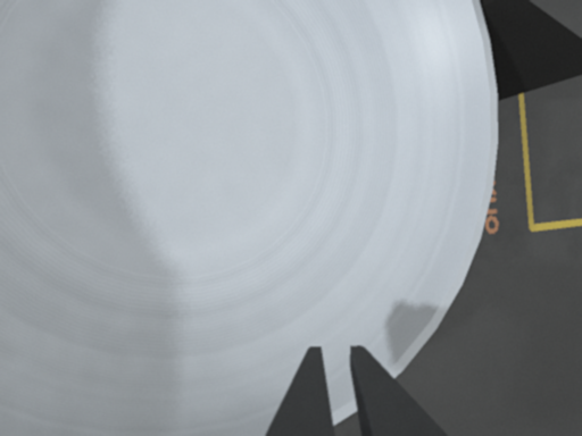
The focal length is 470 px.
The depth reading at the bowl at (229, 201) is 13.9 centimetres.
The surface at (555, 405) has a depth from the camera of 20.4 centimetres.
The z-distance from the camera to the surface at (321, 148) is 15.2 centimetres.
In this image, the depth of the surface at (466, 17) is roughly 13.7 centimetres.
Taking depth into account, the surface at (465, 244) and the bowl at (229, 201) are 6.9 centimetres apart.
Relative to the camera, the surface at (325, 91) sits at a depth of 15.3 centimetres.
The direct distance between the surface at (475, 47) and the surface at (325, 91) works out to 4.7 centimetres.
